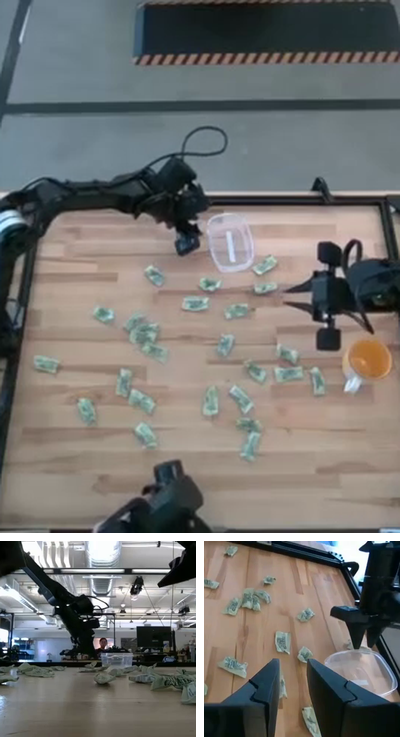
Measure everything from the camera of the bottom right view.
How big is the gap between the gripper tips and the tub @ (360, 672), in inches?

13.3

